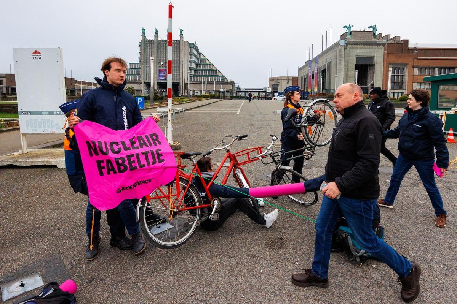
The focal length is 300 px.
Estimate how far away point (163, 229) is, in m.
3.824
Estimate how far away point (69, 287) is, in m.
2.688
